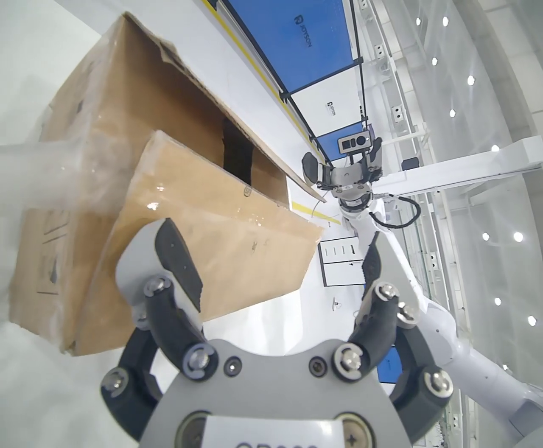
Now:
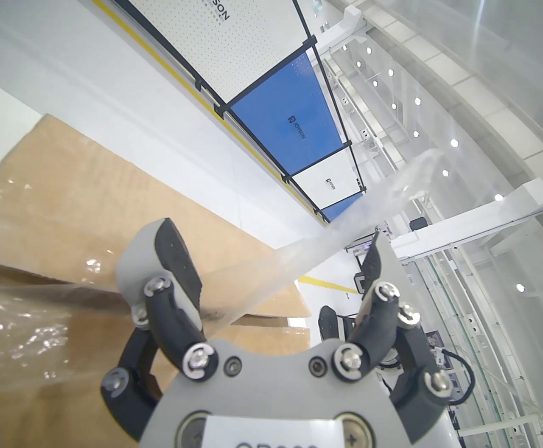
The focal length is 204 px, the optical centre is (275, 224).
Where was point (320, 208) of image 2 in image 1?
[316, 136]
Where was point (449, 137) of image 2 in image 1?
[467, 73]
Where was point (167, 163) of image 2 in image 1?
hidden
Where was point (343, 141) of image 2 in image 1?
[354, 56]
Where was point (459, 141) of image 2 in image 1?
[476, 79]
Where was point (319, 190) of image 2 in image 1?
[318, 114]
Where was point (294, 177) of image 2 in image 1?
[293, 96]
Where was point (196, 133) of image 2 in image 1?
[185, 27]
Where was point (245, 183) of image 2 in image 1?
[240, 97]
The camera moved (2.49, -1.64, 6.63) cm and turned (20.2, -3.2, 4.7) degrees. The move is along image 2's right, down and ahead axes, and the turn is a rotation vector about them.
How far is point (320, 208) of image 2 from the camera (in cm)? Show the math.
Same point in image 1: (316, 136)
Lens distortion: small
Corrected for the turn = (316, 136) rotated by (-20.2, 3.2, -4.7) degrees = (320, 209)
Parallax in y = 209 - 208 = 1 px, too small to triangulate
Estimated depth ≈ 405.1 cm
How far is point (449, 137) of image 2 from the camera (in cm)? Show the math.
Same point in image 1: (467, 73)
Lens distortion: too large to triangulate
Estimated depth ≈ 481.3 cm
